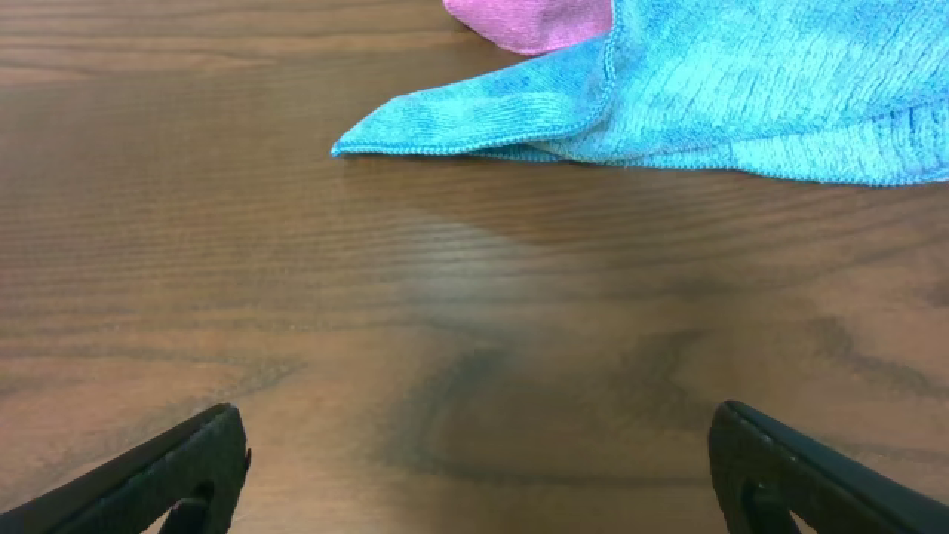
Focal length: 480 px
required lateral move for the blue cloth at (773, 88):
right
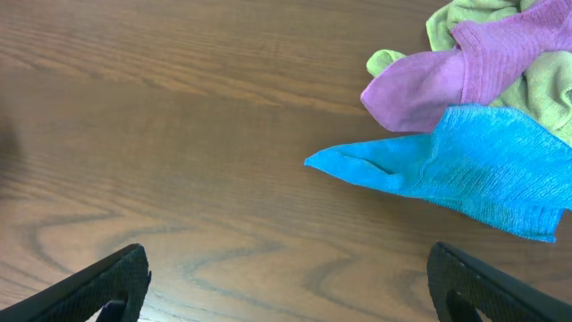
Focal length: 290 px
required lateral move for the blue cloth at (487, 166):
right
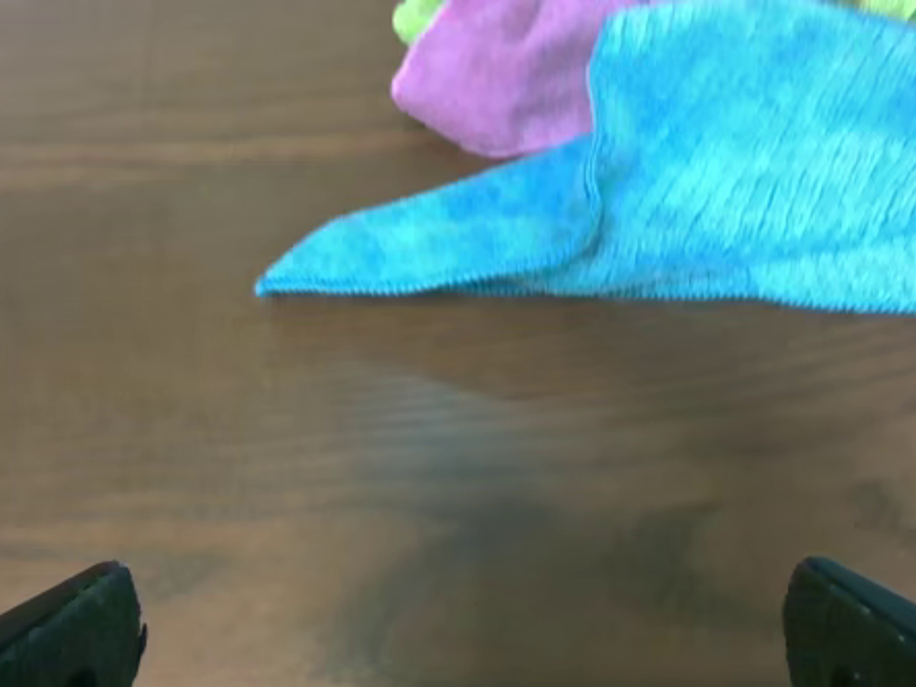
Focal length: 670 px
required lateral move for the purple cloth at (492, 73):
right
